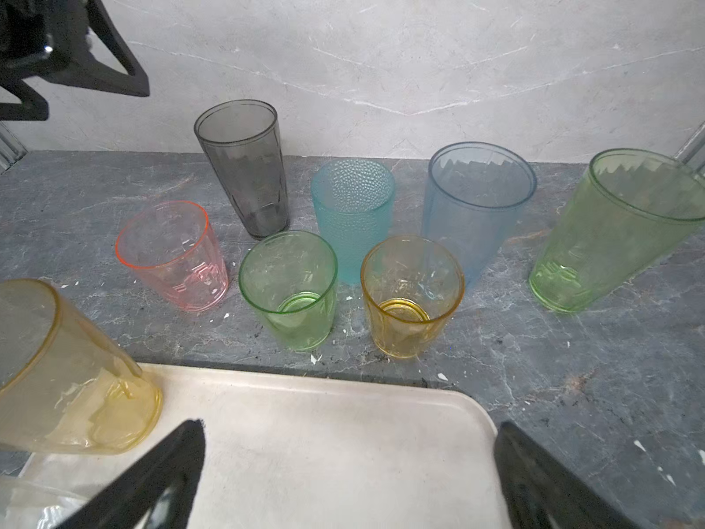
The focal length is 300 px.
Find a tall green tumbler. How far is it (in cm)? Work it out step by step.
Pixel: (615, 212)
Endpoints: (579, 183), (645, 267)
Apparent size = √((645 − 579)² + (267 − 183)²) = 107 px
Real size ≈ 8.3 cm
Distance from the camera = focal length × real size ÷ apparent size = 300 × 8.3 ÷ 107 = 23.3 cm
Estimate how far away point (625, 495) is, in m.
0.227
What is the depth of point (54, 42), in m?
0.136
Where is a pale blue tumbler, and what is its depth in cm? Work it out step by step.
Pixel: (345, 219)
Endpoints: (318, 227), (391, 213)
Apparent size = √((391 − 318)² + (227 − 213)²) = 74 px
Real size ≈ 7.0 cm
Distance from the camera = focal length × real size ÷ apparent size = 300 × 7.0 ÷ 74 = 28.4 cm
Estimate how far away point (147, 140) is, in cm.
53.2
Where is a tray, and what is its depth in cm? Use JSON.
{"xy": [324, 452], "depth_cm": 24.6}
